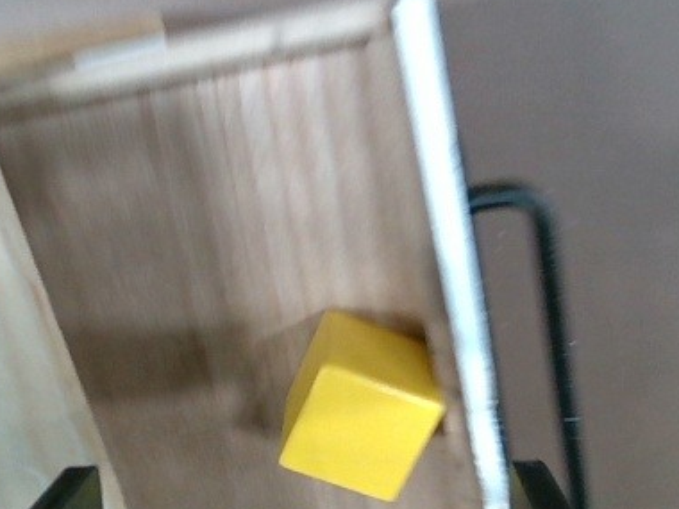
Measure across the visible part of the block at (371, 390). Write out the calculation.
Actual size ≈ 6.9 cm
Opposite edges: (337, 485), (393, 331)
Apparent size = √((393 - 337)² + (485 - 331)²) = 164 px
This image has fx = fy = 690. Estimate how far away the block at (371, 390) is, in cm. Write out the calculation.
Depth = focal length · actual size / apparent size = 690 · 6.9 / 164 = 29.0 cm
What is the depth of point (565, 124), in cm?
39.5
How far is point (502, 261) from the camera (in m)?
0.424
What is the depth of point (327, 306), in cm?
32.5
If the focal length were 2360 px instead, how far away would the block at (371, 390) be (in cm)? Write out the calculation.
Depth = focal length · actual size / apparent size = 2360 · 6.9 / 164 = 99.3 cm
